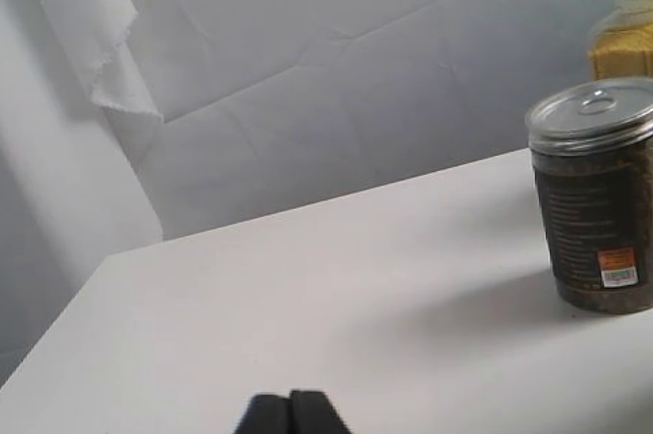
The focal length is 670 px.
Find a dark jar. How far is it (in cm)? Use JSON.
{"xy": [607, 198], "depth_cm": 35.4}
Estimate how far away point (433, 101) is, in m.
0.795
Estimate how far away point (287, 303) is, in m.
0.540
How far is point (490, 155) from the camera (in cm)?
83.1
